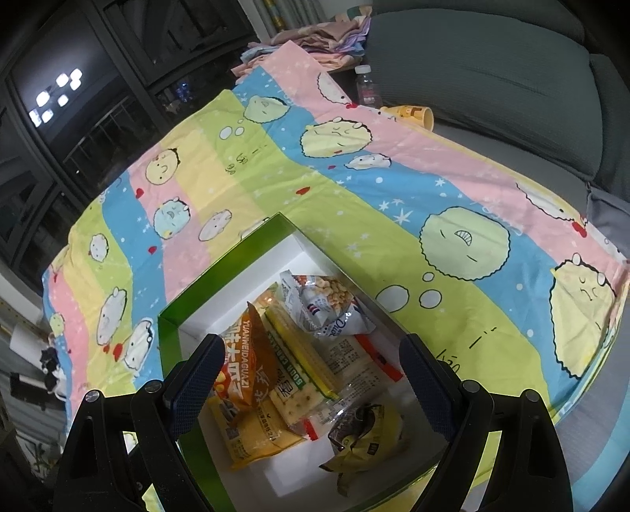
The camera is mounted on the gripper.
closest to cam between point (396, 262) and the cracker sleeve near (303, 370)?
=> The cracker sleeve near (303, 370)
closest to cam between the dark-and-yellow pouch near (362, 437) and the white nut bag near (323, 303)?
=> The dark-and-yellow pouch
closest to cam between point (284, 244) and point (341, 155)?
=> Point (284, 244)
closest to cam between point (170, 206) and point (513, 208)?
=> Point (513, 208)
